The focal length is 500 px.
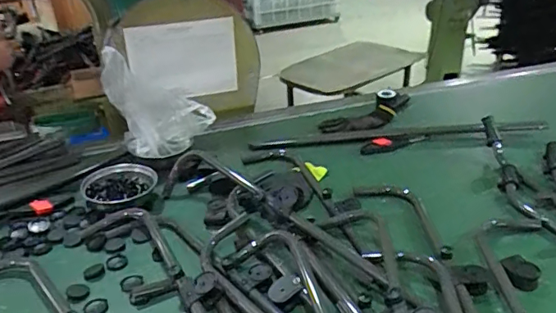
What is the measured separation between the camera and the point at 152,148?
1.122m

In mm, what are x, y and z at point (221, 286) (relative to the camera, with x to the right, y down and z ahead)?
(-86, 198, 765)

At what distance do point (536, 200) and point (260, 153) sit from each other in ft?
1.969

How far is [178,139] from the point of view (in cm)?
119.1

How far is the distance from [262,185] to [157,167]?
0.245 meters

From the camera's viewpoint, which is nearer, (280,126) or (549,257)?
(549,257)

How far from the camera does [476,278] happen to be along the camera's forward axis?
772 mm

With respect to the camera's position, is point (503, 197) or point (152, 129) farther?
point (152, 129)

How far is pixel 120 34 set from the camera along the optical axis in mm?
1229

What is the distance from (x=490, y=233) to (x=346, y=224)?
25.3 centimetres

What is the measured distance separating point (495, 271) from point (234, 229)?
43.6 cm

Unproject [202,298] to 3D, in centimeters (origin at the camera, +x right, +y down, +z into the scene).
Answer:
(-11.4, 21.3, 75.1)

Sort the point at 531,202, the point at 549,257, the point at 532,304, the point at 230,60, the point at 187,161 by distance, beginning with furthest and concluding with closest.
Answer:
the point at 230,60
the point at 187,161
the point at 531,202
the point at 549,257
the point at 532,304

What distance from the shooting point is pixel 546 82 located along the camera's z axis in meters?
1.544

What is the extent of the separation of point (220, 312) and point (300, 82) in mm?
1673

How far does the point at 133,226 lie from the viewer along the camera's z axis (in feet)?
3.098

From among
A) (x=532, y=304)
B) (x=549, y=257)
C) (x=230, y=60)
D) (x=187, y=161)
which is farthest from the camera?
(x=230, y=60)

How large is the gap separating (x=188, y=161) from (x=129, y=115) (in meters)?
0.236

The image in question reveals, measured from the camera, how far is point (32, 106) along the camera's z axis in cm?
148.2

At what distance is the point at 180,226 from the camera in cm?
94.5

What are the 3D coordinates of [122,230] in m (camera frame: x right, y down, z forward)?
(-0.293, 0.140, 0.943)

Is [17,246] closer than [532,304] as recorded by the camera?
No

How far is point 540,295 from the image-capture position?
75.7 cm
